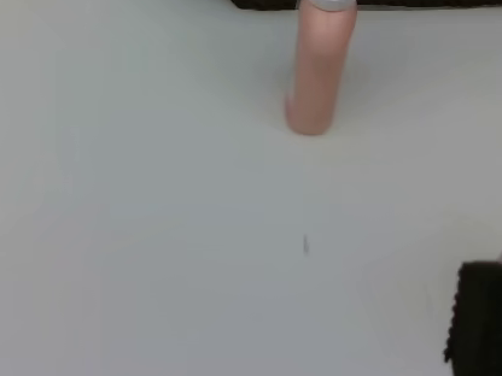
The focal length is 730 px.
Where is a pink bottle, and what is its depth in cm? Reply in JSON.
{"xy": [327, 5], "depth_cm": 39.2}
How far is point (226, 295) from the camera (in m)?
0.393
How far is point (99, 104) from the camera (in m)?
0.484
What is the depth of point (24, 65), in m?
0.506
